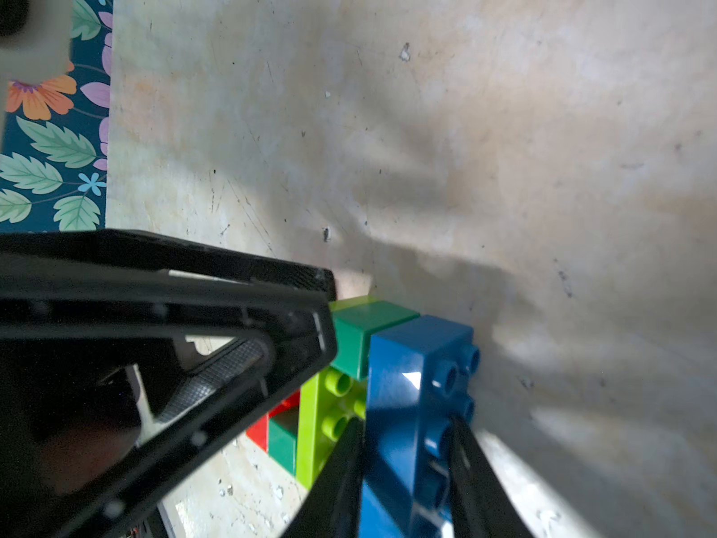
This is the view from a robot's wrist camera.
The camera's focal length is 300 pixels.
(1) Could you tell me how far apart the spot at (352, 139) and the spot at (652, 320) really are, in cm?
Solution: 11.8 cm
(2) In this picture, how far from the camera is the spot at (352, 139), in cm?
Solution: 13.2 cm
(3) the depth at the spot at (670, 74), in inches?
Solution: 2.3 in
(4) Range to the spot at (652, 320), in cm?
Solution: 6.4 cm
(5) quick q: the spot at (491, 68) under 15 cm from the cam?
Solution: Yes
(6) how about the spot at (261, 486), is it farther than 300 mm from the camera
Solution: No
